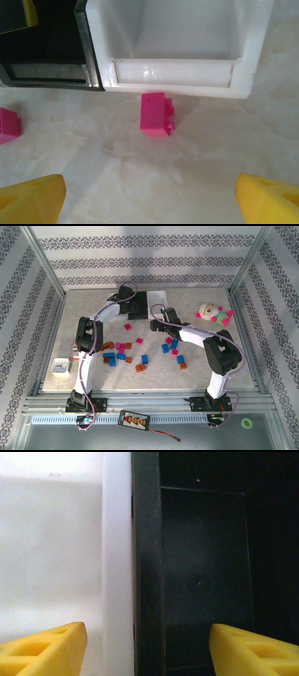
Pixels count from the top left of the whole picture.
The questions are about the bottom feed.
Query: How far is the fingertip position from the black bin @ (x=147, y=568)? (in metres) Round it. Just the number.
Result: 0.04
